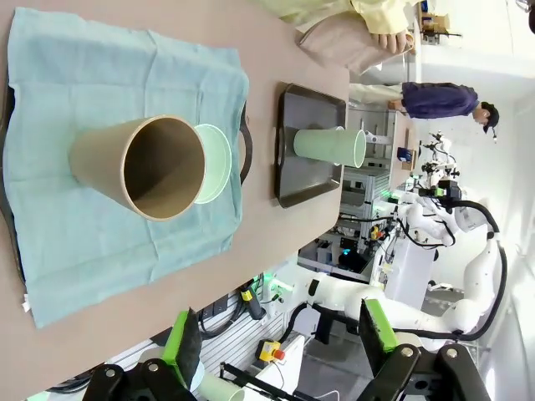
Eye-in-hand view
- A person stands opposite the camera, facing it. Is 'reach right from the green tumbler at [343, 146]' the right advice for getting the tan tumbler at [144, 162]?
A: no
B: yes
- B: yes
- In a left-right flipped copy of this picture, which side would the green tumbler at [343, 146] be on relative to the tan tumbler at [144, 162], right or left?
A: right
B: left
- B: left
